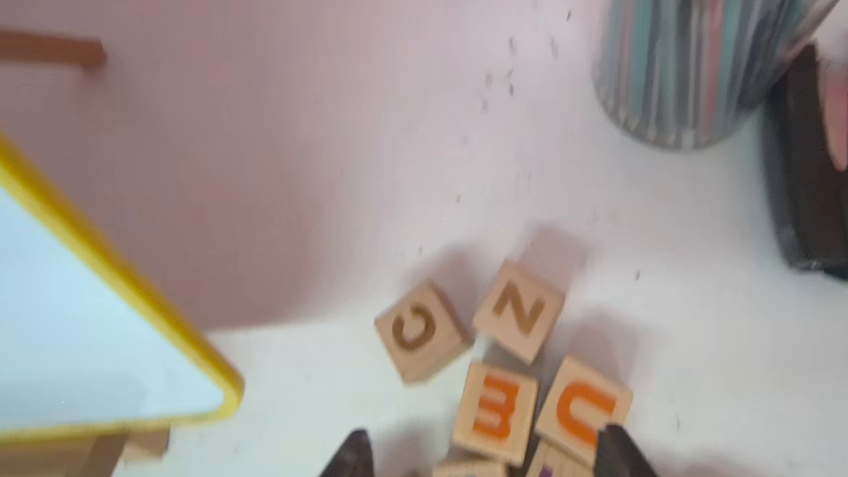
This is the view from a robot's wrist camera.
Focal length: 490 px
width check, the letter block at (501, 392) vs 2 in: is it wider
1: Yes 2: No
2
